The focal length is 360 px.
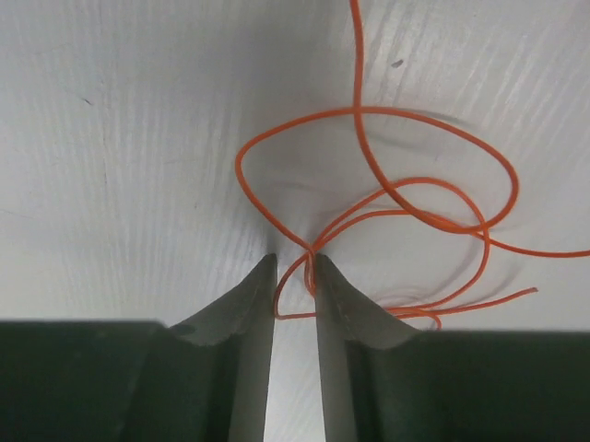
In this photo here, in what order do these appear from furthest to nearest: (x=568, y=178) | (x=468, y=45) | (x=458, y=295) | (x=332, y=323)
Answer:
1. (x=458, y=295)
2. (x=568, y=178)
3. (x=468, y=45)
4. (x=332, y=323)

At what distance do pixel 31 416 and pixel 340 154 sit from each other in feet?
0.368

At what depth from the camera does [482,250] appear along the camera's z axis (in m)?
0.149

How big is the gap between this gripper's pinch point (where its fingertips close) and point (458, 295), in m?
0.078

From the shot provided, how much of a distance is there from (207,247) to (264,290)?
4.9 cm

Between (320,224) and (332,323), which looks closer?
(332,323)

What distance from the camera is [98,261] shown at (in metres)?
0.153

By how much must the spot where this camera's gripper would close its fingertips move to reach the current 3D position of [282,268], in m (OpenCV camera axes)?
(-0.004, 0.001, 0.005)

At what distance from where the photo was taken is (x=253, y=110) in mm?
118

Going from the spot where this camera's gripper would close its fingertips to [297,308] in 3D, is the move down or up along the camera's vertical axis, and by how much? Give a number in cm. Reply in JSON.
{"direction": "down", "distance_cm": 2.1}

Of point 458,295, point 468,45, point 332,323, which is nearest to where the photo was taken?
point 332,323

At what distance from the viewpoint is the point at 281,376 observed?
197mm

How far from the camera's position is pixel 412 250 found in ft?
0.490

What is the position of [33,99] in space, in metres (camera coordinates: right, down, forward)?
(-0.086, -0.041, 0.116)

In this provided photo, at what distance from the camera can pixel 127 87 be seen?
114mm

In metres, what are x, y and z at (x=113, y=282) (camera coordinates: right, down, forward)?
(-0.081, 0.025, 0.159)

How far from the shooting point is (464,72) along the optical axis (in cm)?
11.2

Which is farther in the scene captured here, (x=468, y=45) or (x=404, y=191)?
(x=404, y=191)

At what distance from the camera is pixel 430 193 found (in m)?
0.135

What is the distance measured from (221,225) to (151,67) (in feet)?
0.198

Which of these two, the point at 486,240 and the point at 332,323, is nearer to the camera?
the point at 332,323

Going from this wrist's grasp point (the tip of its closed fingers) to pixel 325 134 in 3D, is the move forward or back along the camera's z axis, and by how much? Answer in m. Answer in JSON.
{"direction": "back", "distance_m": 0.026}

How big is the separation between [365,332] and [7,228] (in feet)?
0.491

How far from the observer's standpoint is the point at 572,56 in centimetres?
10.9

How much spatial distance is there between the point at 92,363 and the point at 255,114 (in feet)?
0.330

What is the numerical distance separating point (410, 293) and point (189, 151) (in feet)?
0.368

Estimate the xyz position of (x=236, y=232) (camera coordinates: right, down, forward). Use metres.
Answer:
(-0.024, 0.003, 0.145)
